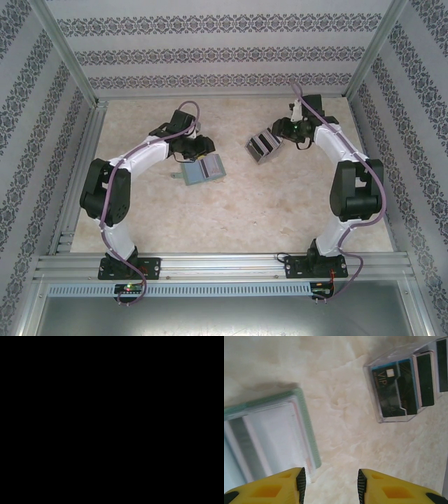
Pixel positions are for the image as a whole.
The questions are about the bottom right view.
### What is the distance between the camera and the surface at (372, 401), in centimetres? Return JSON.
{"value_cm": 26.9}

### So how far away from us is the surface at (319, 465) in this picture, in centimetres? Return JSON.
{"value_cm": 21.5}

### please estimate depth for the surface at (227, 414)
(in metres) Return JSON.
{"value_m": 0.138}

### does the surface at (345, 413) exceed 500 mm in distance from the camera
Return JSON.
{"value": false}

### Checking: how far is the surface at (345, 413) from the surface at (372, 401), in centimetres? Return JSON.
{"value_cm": 6.2}

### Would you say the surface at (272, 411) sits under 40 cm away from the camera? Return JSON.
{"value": true}

